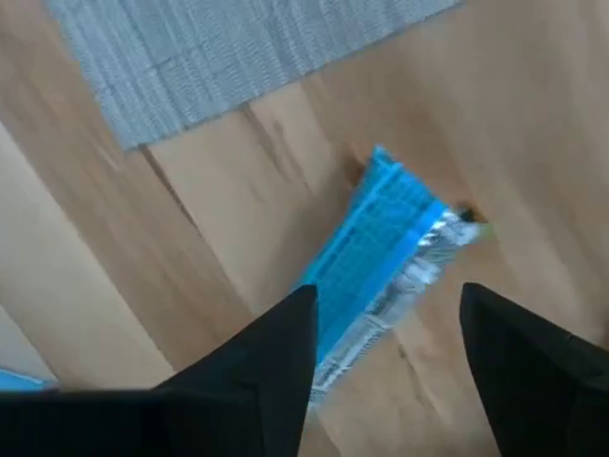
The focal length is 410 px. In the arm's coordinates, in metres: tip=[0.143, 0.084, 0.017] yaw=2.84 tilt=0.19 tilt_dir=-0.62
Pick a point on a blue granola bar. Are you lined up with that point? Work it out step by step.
Blue granola bar: at (381, 254)
Where the gripper would land: (394, 284)
Error right in the picture ≈ -0.004 m
Error up in the picture ≈ 0.009 m
Picture right, in the arm's axes = (cos(yaw), sin(yaw)) = (cos(2.84), sin(2.84)) = (-0.955, 0.297)
Picture up, in the arm's axes = (-sin(yaw), cos(yaw)) = (-0.297, -0.955)
Move = error right * picture right + error up * picture up = -0.004 * (-0.955, 0.297) + 0.009 * (-0.297, -0.955) = (0.001, -0.010) m
Goal = tip + move = (0.143, 0.084) + (0.001, -0.010) = (0.144, 0.074) m
Length of the move = sqrt(0.001^2 + (-0.010)^2) = 0.010 m
Lined up (within 0.02 m)? 0.010 < 0.02, so yes
